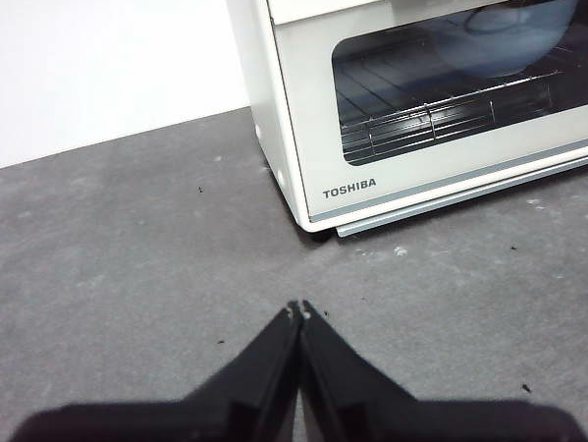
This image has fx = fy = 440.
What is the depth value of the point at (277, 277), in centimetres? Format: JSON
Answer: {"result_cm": 34.5}
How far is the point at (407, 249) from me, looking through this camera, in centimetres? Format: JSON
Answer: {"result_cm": 34.4}
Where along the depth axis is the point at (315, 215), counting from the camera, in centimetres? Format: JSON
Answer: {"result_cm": 33.9}
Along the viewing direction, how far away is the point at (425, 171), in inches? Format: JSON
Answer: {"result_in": 13.4}
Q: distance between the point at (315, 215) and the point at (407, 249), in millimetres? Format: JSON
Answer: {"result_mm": 77}
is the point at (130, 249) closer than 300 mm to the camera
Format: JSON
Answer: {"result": false}
